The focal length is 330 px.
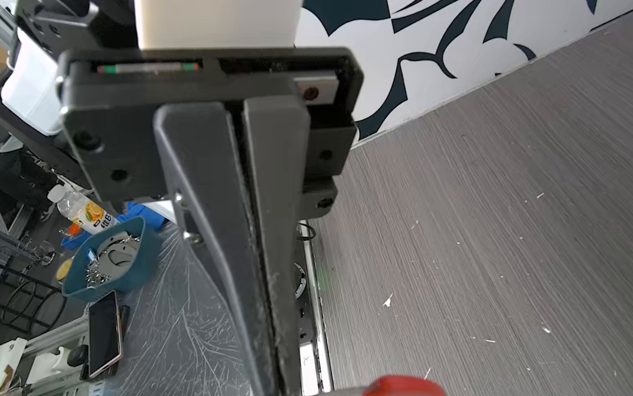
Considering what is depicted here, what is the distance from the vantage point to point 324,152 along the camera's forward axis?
14.2 cm

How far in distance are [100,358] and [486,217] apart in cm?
72.1

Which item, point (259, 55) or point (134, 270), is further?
point (134, 270)

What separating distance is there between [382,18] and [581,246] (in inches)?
17.38

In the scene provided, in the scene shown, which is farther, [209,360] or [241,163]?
[209,360]

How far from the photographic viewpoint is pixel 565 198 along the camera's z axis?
1.530 feet

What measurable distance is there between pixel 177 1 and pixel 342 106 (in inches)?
2.58

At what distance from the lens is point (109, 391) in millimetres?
555

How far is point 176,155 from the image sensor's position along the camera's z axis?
86 mm

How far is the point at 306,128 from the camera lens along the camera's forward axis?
101 millimetres

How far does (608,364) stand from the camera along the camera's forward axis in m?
0.348

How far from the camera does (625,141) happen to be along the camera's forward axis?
1.588 ft

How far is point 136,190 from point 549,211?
1.661ft

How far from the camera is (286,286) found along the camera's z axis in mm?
87

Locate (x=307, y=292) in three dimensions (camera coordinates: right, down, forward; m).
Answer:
(-0.017, 0.146, 0.520)

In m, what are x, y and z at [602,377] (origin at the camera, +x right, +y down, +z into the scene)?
(0.284, 0.169, 0.342)

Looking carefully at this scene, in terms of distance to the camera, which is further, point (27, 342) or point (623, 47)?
point (27, 342)
